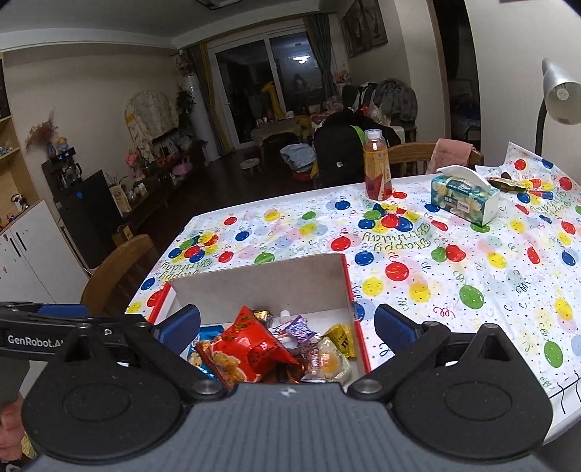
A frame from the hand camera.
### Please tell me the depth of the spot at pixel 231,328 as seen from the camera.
~31 cm.

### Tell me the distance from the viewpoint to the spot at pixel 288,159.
~283 cm.

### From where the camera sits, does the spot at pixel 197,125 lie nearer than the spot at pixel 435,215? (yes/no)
No.

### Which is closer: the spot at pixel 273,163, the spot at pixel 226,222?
The spot at pixel 226,222.

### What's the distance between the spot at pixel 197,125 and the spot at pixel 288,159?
~259 cm.

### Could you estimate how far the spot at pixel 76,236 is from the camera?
~198 cm.

